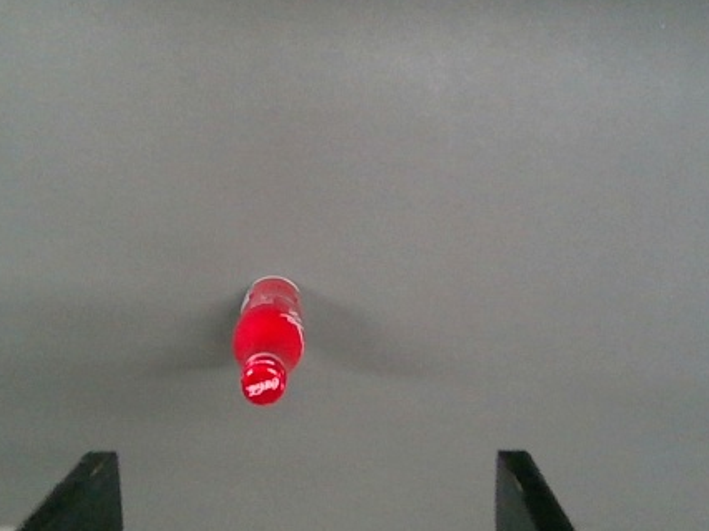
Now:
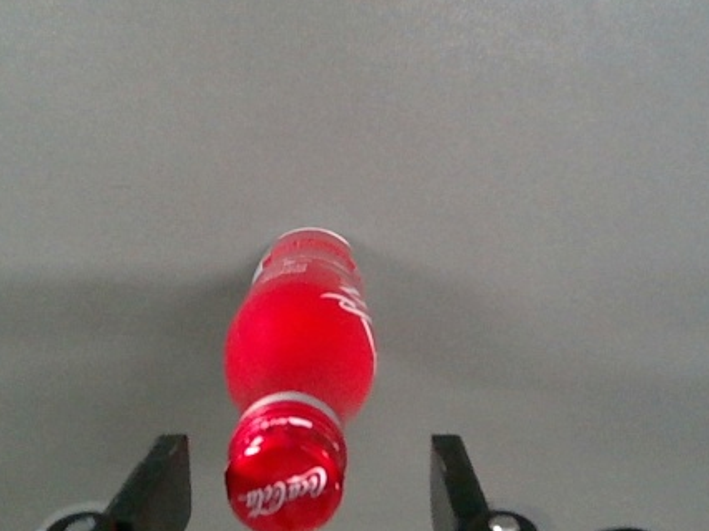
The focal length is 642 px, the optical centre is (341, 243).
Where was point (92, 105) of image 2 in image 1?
[161, 212]
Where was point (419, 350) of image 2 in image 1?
[330, 351]
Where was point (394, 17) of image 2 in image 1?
[323, 176]
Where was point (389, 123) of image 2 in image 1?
[319, 229]
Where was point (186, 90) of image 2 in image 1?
[213, 207]
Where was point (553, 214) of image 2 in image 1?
[404, 281]
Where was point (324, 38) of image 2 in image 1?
[287, 185]
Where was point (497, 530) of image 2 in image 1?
on the gripper
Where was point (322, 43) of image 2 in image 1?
[286, 187]
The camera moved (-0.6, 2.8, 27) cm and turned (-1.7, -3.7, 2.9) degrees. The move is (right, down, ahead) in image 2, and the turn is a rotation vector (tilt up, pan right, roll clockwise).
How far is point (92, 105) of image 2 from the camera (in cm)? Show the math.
Same point in image 1: (161, 212)
Lens distortion: small
Corrected for the turn = (161, 212) rotated by (1.7, 3.7, -2.9) degrees = (203, 202)
Shift in x = 203 − 92 = 111 px
Pixels from centre = 203 − 341 = -138 px
Depth = (focal length × move right − pixels from centre × move ahead) ÷ shift = (642 × (-0.6) − (-138) × 27) ÷ 111 = (-385.2 − (-3726)) ÷ 111 = 3340.8 ÷ 111 = 30.1 cm
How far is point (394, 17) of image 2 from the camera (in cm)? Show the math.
Same point in image 1: (323, 176)
Lens distortion: small
Corrected for the turn = (323, 176) rotated by (1.7, 3.7, -2.9) degrees = (361, 157)
Shift in y = 157 − 17 = 140 px
Pixels from centre = 157 − 243 = -86 px
Depth = (focal length × move down − pixels from centre × move ahead) ÷ shift = (642 × 2.8 − (-86) × 27) ÷ 140 = (1797.6 − (-2322)) ÷ 140 = 4119.6 ÷ 140 = 29.4 cm
